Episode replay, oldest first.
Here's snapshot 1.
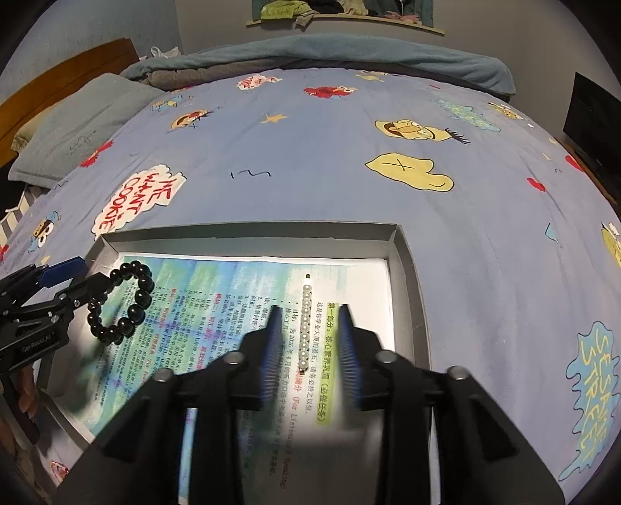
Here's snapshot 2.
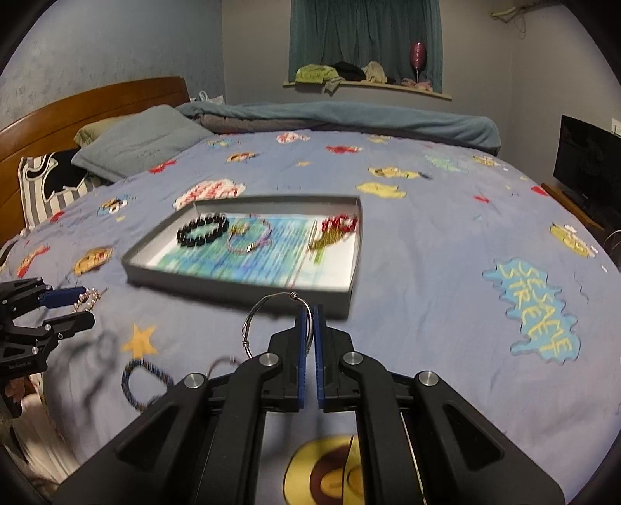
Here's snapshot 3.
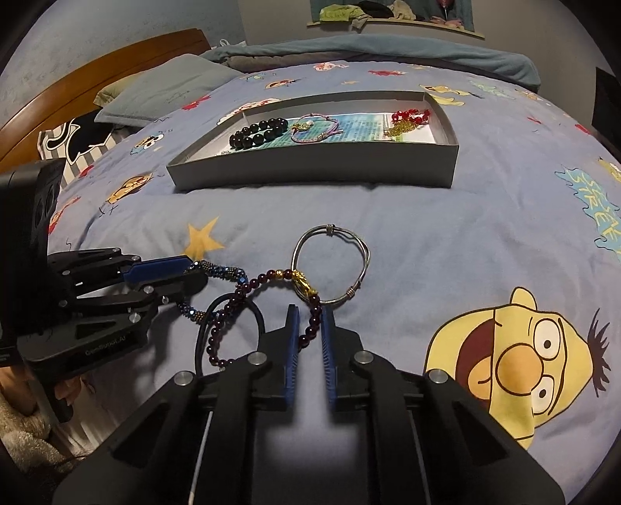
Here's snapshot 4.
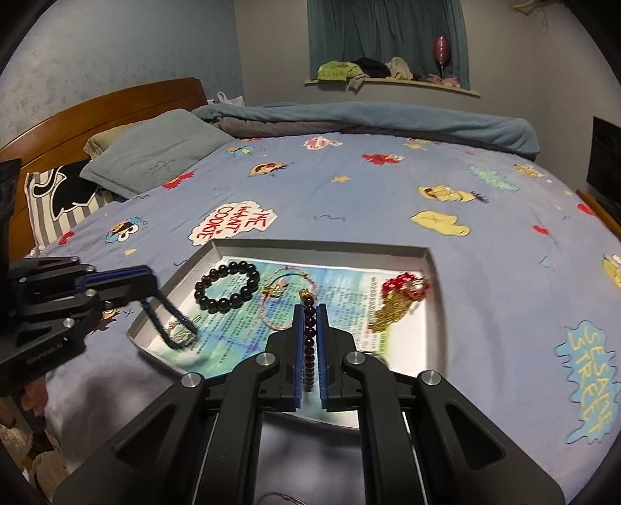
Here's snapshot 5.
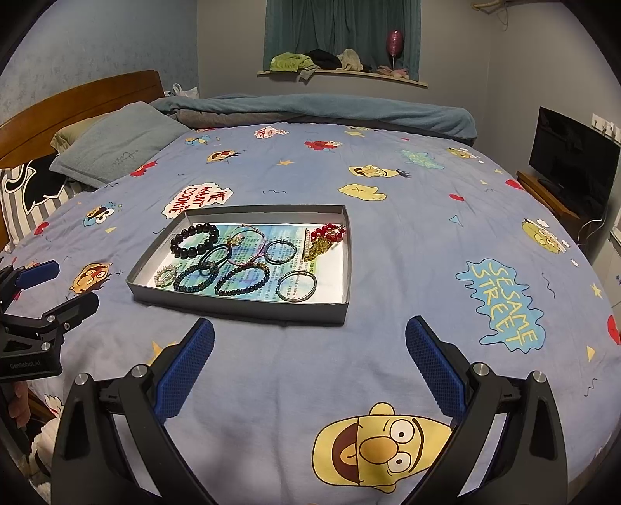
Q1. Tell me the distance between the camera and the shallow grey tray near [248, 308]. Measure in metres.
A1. 0.239m

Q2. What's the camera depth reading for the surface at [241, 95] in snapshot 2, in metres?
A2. 2.015m

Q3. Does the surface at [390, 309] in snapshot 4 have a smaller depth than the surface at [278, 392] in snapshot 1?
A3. no

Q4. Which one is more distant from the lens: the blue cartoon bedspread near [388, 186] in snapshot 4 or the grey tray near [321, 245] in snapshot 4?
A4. the blue cartoon bedspread

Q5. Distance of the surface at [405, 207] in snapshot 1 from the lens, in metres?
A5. 0.205m

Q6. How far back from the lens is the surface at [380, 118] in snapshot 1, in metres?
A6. 0.349m

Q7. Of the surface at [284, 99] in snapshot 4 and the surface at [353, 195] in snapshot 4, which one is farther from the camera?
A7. the surface at [284, 99] in snapshot 4

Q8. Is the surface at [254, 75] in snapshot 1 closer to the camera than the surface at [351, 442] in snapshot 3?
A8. no

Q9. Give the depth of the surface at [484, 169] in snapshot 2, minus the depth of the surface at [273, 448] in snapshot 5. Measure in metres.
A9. 0.448m

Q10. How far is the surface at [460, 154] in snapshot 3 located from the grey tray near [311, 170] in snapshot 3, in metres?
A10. 0.150m

